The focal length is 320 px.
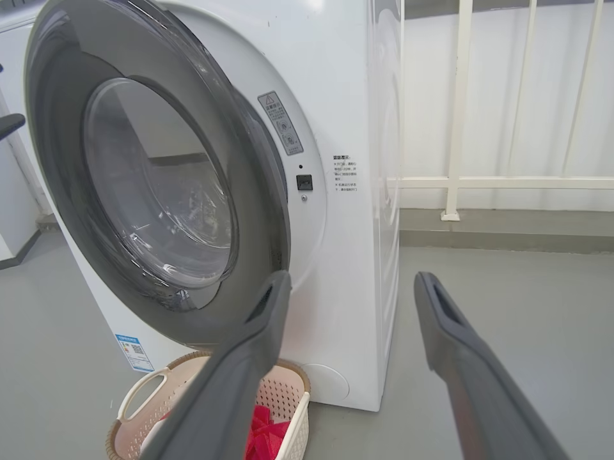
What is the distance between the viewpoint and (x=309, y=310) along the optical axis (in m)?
0.482

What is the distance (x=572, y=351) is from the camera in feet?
1.970

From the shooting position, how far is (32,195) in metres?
1.508

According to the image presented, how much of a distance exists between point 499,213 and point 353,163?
3.339 feet

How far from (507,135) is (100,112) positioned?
3.747 feet

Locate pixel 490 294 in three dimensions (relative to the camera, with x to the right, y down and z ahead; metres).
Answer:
(0.499, 0.178, 0.818)

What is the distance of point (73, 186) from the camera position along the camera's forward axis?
50.7 cm

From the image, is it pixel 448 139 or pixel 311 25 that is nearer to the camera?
pixel 311 25

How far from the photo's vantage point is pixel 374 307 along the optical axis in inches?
17.38

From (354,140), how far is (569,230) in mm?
1022

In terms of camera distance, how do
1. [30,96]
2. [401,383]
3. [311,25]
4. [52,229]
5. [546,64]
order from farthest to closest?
[52,229], [546,64], [401,383], [30,96], [311,25]

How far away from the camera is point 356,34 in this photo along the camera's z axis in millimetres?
313

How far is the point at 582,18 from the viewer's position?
82.8 centimetres

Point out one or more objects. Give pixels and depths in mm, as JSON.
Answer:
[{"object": "basket", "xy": [291, 377], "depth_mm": 519}, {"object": "machine", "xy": [351, 276], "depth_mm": 432}, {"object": "small blue label", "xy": [133, 351], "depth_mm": 697}, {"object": "white railing", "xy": [458, 128], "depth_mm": 995}]

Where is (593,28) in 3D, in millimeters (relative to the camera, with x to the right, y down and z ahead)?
(838, -595, 807)

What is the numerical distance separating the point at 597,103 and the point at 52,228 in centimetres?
230.4

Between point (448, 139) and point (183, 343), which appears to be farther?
point (448, 139)

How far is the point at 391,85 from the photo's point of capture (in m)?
0.507
